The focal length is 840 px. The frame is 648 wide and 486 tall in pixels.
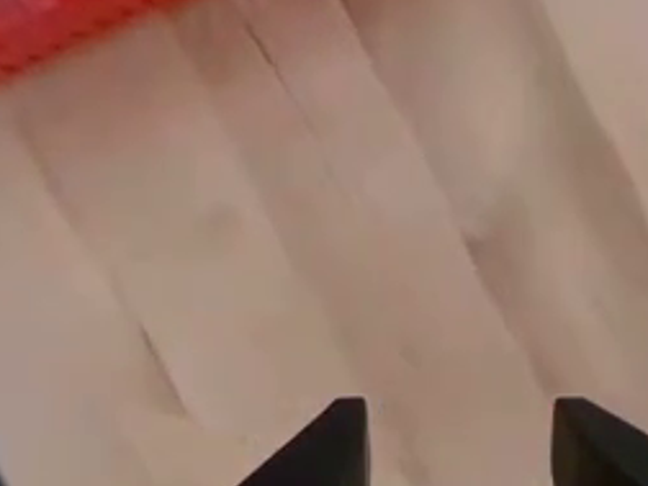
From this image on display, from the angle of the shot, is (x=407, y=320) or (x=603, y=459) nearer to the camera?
(x=603, y=459)

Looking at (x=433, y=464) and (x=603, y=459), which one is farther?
(x=433, y=464)

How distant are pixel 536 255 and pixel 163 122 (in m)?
0.11

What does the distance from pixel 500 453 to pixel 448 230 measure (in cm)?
6.6

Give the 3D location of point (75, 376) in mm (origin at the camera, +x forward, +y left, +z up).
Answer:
(241, 69, -38)

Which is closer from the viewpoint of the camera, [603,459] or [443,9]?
[603,459]

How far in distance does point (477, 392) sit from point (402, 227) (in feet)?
0.17

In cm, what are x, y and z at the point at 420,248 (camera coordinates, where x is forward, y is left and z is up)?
(23.6, -2.8, -0.2)

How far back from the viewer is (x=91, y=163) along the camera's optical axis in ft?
0.80

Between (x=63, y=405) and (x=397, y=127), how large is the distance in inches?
4.85

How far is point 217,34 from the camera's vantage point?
0.797 feet

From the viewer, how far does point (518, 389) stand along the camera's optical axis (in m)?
0.23

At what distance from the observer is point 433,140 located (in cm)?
23.7

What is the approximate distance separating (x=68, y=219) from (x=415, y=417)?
0.372 feet

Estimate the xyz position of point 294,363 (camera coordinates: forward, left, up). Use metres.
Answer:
(0.237, 0.008, -0.035)

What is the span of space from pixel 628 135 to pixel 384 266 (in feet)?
0.26

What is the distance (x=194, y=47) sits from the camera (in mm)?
243

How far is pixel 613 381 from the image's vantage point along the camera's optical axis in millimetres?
231

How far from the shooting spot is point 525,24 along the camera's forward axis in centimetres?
23.7

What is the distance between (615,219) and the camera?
0.23 metres

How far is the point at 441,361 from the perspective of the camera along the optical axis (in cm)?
23.4
